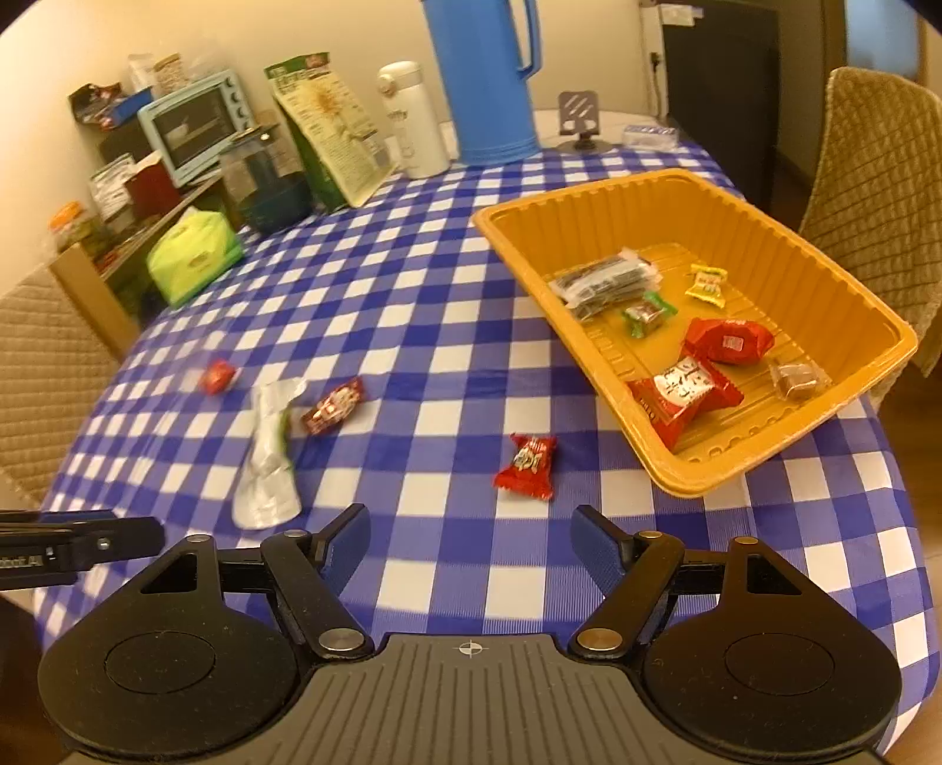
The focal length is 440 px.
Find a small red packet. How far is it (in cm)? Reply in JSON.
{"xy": [528, 460], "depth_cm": 23.2}
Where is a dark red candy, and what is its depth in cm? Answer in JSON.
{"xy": [335, 405], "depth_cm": 29.3}
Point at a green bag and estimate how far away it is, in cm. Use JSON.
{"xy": [330, 136], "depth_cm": 53.7}
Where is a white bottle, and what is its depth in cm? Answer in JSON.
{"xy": [413, 119], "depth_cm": 52.6}
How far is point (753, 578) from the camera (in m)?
0.07
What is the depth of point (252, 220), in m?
0.58
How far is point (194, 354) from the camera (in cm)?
41.3
